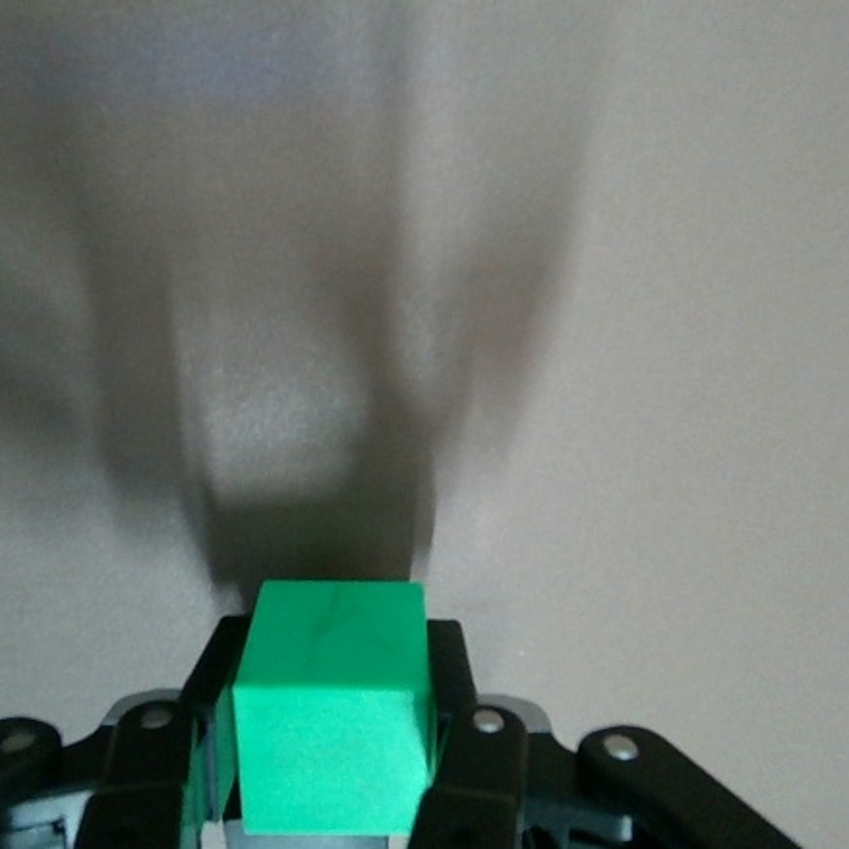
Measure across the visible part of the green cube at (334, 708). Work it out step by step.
Physical size ≈ 3.5 cm
Opposite edges: (233, 708), (434, 708)
Size in pixels = 434 - 233 = 201 px
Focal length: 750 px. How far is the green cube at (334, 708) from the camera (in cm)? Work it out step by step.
Distance = focal length · physical size / size in pixels = 750 · 3.5 / 201 = 13.1 cm
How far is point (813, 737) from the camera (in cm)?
21.9
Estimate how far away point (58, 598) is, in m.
0.168
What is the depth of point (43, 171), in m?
0.130
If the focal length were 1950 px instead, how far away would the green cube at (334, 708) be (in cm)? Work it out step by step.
Distance = focal length · physical size / size in pixels = 1950 · 3.5 / 201 = 34.0 cm
